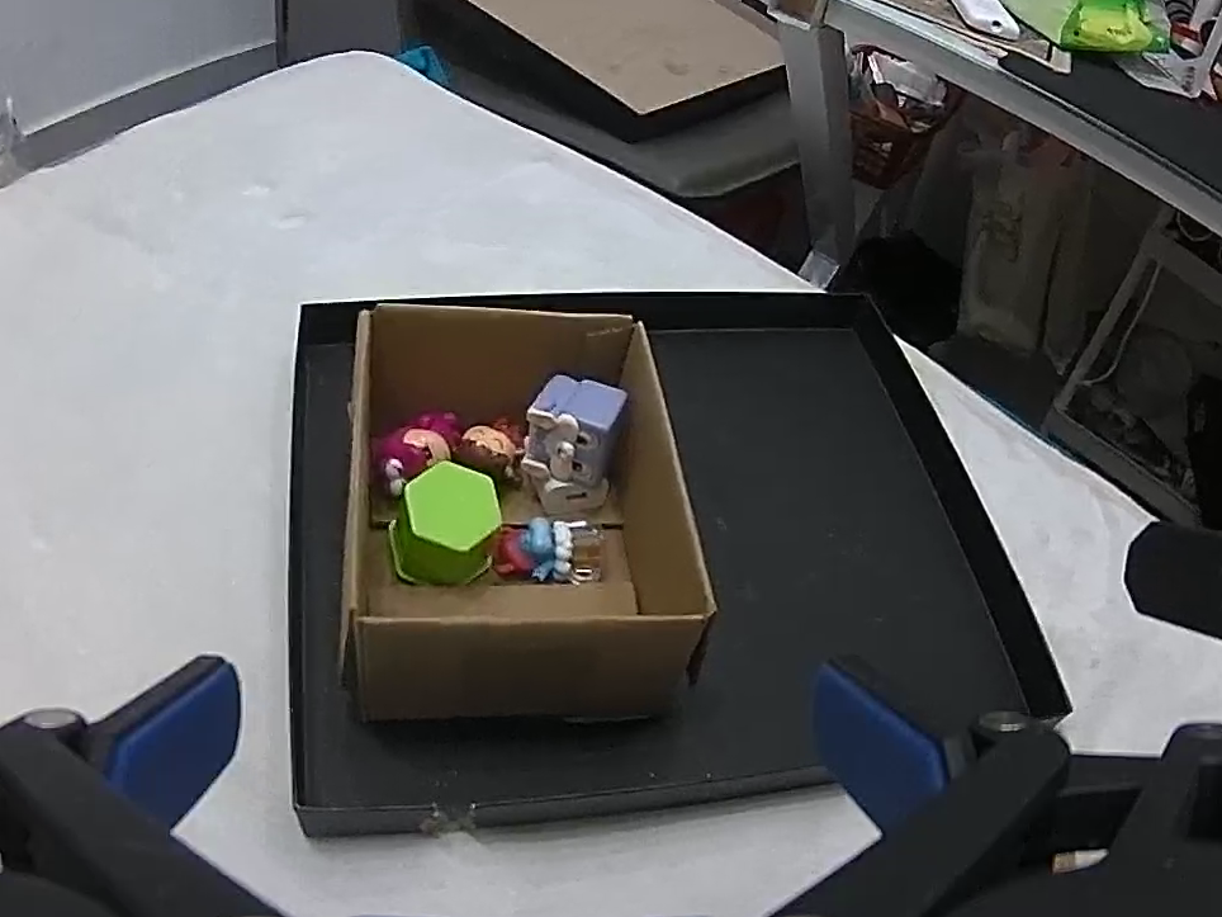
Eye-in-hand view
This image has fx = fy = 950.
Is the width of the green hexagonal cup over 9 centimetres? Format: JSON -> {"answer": false}
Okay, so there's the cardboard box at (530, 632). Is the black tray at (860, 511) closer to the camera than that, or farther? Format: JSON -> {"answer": "farther"}
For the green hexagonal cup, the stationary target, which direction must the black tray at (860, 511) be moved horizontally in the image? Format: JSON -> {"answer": "left"}
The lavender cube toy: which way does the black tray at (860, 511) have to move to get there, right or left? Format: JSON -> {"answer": "left"}
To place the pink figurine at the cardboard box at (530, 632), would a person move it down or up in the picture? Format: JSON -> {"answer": "down"}
